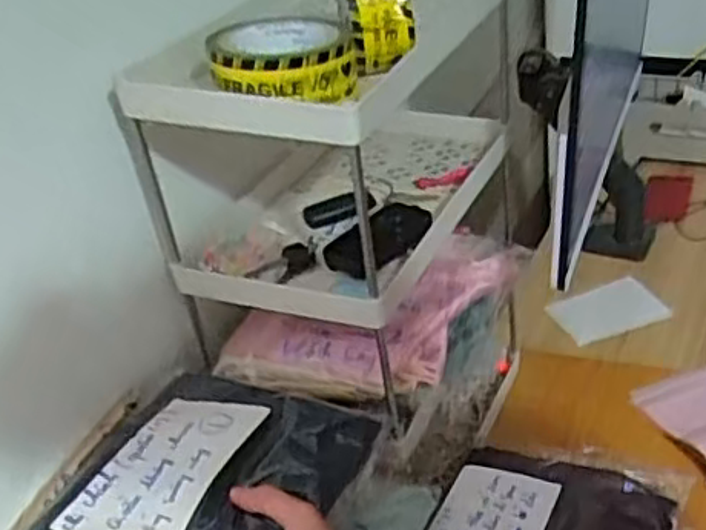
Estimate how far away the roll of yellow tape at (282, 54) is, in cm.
64.4
